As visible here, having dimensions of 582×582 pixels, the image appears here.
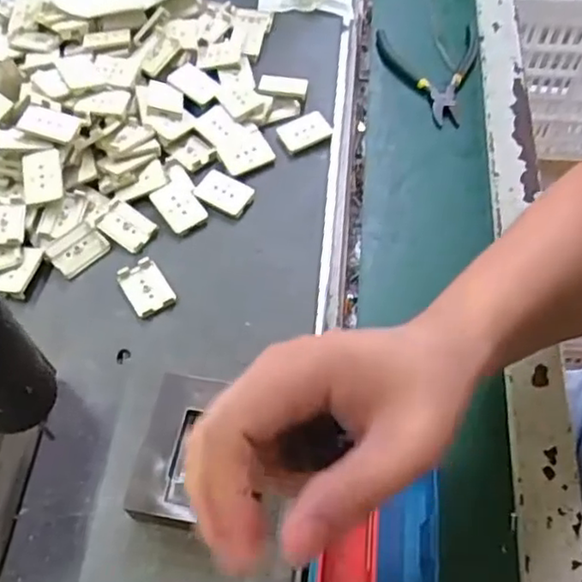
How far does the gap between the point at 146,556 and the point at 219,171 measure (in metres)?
0.27

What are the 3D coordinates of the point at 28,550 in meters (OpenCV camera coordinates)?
(-0.143, 0.141, 0.344)

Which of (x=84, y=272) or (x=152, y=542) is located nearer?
(x=152, y=542)

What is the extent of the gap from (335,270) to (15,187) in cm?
23.8

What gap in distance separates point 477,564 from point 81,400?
254mm

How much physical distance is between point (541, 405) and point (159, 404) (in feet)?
0.80

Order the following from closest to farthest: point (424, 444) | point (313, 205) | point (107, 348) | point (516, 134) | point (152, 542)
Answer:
point (424, 444) < point (152, 542) < point (107, 348) < point (313, 205) < point (516, 134)

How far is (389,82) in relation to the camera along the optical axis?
57.3 centimetres

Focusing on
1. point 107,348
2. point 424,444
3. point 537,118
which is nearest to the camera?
point 424,444

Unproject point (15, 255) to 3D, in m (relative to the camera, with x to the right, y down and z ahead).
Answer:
(-0.184, -0.024, 0.431)

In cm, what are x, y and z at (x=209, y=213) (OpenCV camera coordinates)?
(-5.8, -5.5, 46.0)

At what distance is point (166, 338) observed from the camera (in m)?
0.41

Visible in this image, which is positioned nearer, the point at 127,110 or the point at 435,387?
the point at 435,387

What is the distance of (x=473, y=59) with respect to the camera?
0.60 metres

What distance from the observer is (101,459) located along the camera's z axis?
1.221 ft

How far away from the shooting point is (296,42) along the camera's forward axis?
0.56 meters

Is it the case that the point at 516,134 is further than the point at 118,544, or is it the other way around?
the point at 516,134

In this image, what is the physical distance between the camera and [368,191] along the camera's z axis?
520 mm

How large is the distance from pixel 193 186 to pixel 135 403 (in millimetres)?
166

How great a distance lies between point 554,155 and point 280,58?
27.39 inches

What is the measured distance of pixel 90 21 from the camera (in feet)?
1.75

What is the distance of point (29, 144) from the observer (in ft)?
1.49

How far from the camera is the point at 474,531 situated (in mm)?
380
